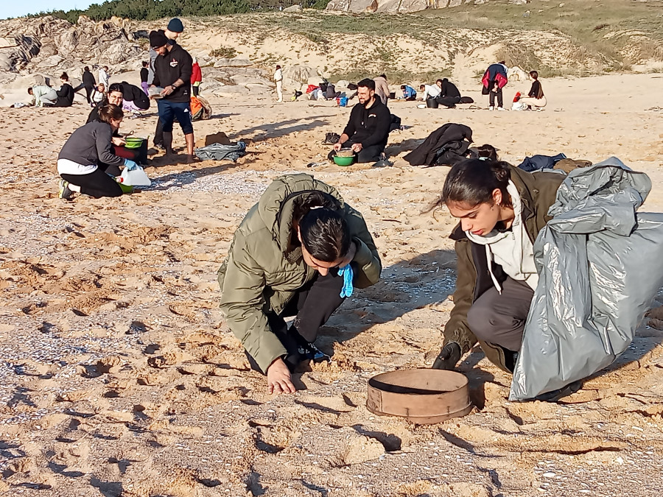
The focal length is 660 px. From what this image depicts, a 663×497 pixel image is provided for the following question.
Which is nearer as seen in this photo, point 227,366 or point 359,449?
point 359,449

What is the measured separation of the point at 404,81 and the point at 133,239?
23.0 metres

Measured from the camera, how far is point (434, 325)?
3809mm

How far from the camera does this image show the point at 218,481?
2332mm

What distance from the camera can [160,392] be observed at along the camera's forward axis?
3.03 meters

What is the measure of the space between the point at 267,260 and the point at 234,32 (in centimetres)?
3548

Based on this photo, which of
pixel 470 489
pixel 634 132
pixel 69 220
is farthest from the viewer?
pixel 634 132

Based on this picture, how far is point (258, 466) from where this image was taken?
2426 mm

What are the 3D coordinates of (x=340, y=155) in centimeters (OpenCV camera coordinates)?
(12, -126, 888)

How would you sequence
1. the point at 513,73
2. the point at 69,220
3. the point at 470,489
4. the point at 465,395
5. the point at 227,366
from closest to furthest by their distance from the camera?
1. the point at 470,489
2. the point at 465,395
3. the point at 227,366
4. the point at 69,220
5. the point at 513,73

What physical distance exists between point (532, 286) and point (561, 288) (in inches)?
14.1

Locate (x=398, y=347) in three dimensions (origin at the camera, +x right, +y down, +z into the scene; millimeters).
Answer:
(361, 533, 3516)

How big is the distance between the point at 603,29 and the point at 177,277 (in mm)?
37085

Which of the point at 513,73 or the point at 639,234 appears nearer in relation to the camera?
the point at 639,234

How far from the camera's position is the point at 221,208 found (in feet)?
22.0

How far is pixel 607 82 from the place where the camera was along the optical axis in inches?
882

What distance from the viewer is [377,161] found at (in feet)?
29.4

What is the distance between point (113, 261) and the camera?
4.99 meters

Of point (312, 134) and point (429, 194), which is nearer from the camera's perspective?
point (429, 194)

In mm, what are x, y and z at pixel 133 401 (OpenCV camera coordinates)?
(-888, 688, 2943)

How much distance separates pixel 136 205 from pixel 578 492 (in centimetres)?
564

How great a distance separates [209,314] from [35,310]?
42.3 inches

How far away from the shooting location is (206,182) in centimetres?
807
